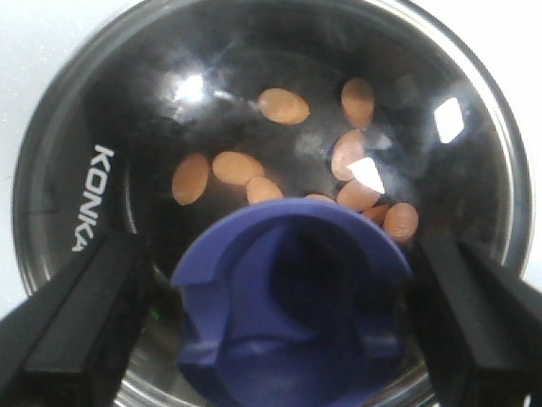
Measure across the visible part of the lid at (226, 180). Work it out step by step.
Real size ≈ 16.5 cm
Opposite edges: (23, 271), (482, 67)
Apparent size = √((482 − 23)² + (271 − 67)²) = 502 px
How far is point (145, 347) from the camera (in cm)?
18.1
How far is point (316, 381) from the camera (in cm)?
10.1
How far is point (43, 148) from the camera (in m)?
0.15
